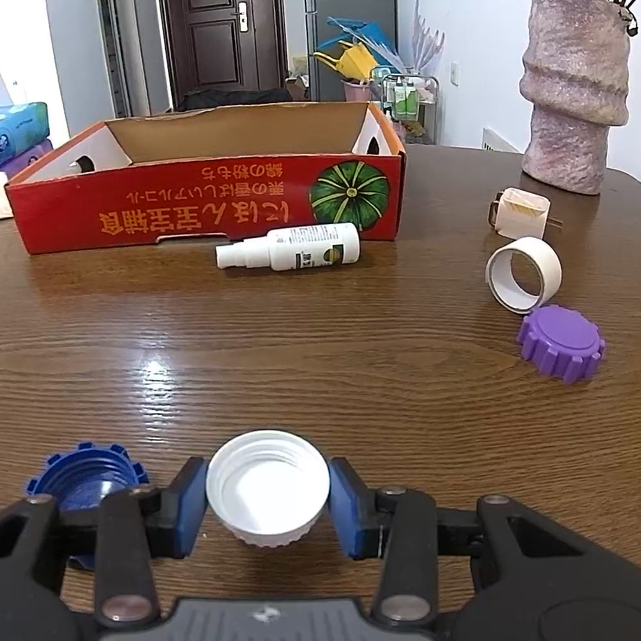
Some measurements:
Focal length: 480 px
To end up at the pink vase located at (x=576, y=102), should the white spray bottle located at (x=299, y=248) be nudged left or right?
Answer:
right
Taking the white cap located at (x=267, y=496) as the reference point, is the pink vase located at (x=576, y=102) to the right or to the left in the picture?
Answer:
right
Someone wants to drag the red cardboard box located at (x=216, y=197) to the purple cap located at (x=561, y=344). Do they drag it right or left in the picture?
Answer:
right
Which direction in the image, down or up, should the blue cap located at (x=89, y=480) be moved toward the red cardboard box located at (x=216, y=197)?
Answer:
up
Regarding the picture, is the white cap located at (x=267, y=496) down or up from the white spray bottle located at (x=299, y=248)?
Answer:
down
